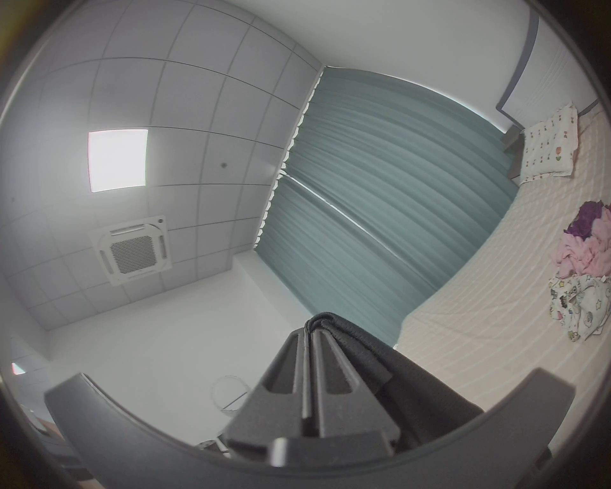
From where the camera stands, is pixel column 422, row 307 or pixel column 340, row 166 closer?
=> It looks like pixel column 422, row 307 is nearer.
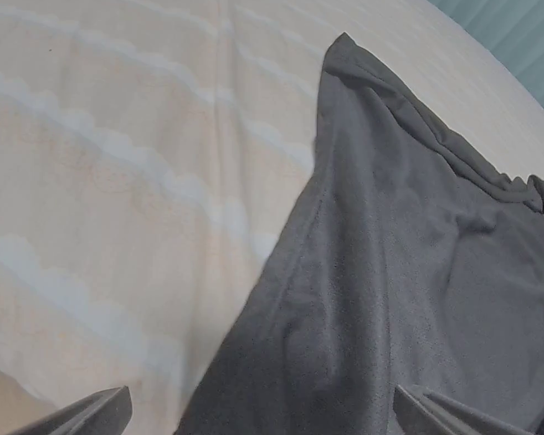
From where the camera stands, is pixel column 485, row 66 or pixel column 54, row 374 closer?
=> It looks like pixel column 54, row 374 is nearer.
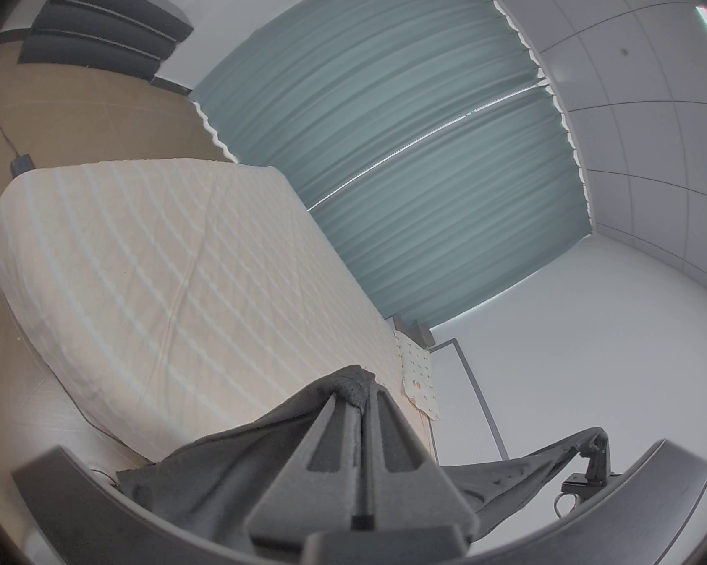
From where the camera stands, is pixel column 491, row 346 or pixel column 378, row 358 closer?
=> It looks like pixel column 378, row 358 is nearer.
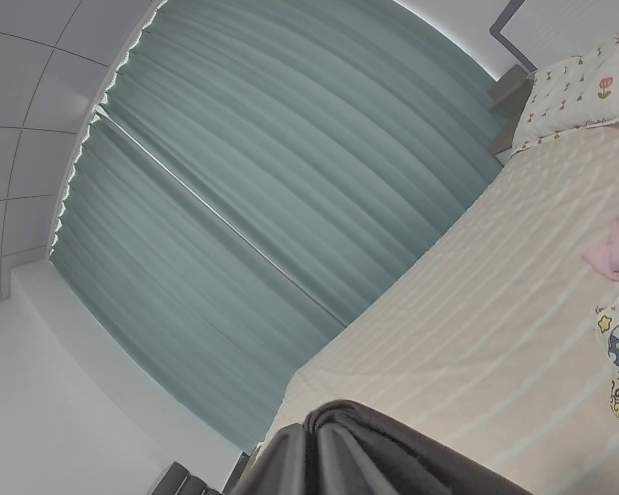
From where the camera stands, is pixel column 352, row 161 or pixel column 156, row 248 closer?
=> It looks like pixel column 352, row 161 is nearer.
